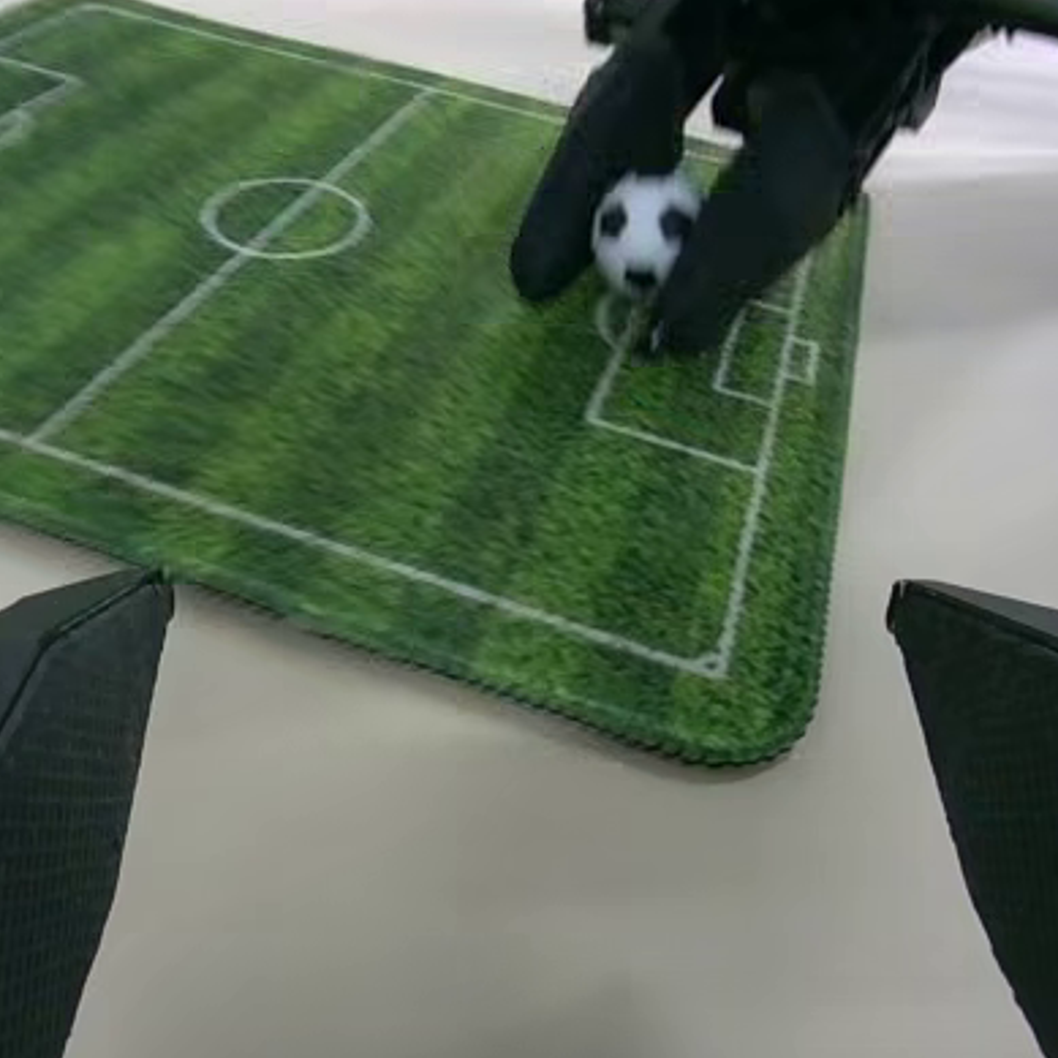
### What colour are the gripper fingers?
Black

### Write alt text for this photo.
A black robotic gripper holds a small black-and-white soccer ball over a green mat printed like a soccer field.

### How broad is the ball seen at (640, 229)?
0.7in.

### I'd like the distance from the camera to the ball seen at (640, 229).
7.7in.

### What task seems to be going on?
Picking up or placing a toy soccer ball

